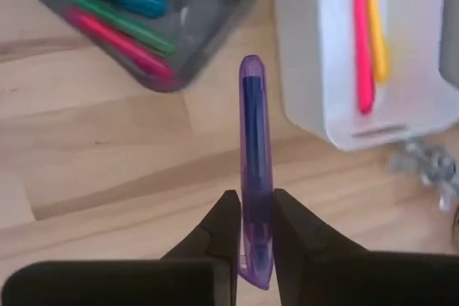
open gripper how much for the purple marker @ column 257, row 181? Measure in centimeters.
=> about 1.2 cm
Quick one: the green marker @ column 117, row 21 or the purple marker @ column 257, row 181, which is farther out from the camera?
=> the green marker
What is the real-world size of the purple marker @ column 257, row 181 at its longest? Measure in centimeters.
=> about 9.1 cm
Measure how far the purple marker @ column 257, row 181 and the green marker @ column 117, row 21 are from each other. Measure in centimeters.
=> about 19.3 cm
Depth reading at the dark tray? Measure in centimeters.
=> about 24.3 cm
